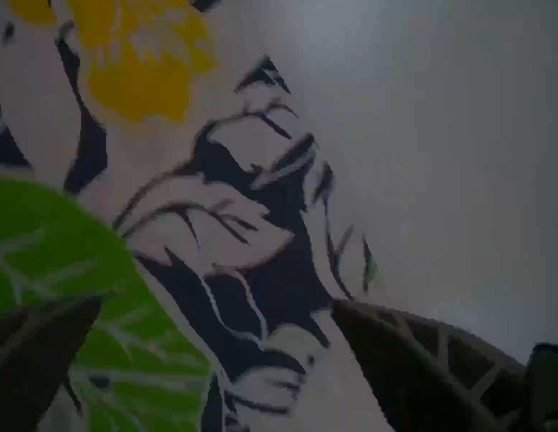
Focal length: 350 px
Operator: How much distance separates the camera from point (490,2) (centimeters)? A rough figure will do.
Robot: Approximately 36 centimeters
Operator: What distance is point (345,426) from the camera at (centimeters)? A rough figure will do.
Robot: Approximately 39 centimeters
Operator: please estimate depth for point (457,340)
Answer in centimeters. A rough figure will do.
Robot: Approximately 8 centimeters
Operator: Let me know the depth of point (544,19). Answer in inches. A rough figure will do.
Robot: Approximately 15 inches
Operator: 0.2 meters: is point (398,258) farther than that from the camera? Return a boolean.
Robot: True
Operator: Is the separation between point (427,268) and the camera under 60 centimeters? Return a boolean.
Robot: True
